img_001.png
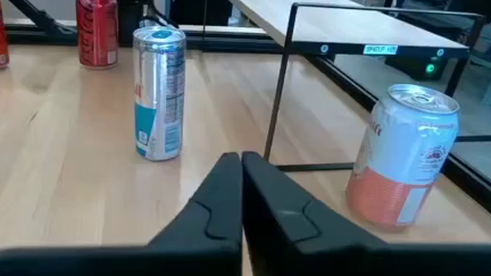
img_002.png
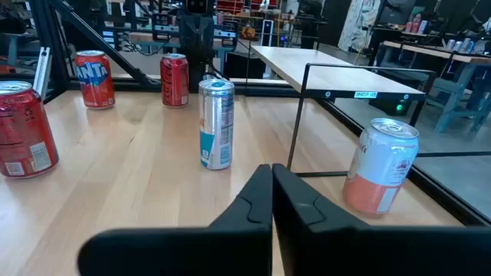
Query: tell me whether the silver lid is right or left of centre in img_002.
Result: Right.
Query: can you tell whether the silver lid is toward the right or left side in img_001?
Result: Right.
